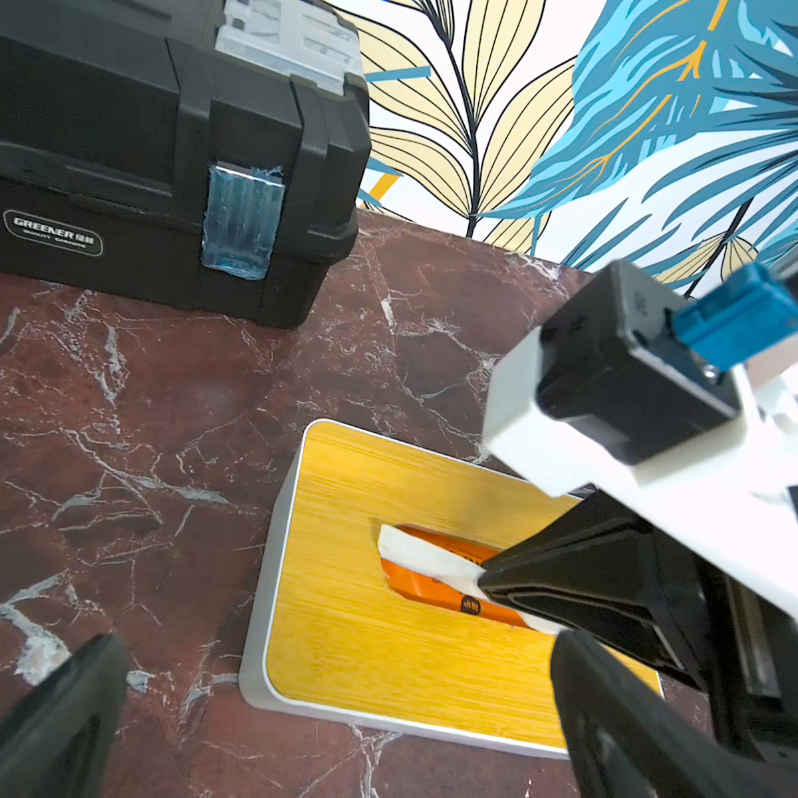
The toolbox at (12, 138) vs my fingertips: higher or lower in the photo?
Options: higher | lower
higher
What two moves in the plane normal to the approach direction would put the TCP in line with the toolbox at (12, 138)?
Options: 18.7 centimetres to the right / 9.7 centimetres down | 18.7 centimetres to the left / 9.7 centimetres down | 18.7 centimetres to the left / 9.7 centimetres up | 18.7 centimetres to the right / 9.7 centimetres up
18.7 centimetres to the left / 9.7 centimetres up
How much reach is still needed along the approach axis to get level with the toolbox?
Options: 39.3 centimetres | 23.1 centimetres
23.1 centimetres
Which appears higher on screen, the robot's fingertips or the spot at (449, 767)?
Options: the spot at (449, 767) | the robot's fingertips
the robot's fingertips
